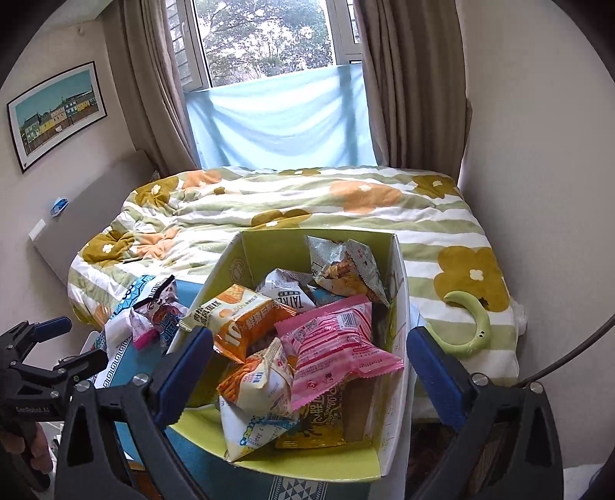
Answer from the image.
Estimate how far from the lens the spot at (391, 236) is. Answer: 12.9 in
what is distance between the spot at (247, 312) and the spot at (137, 160) Answer: 69.5 in
Is the spot at (196, 145) farther from the camera than the spot at (391, 225), or is it the other way around? Answer: The spot at (196, 145)
Find the distance between the spot at (247, 312) and the camera. Answer: 10.0 in
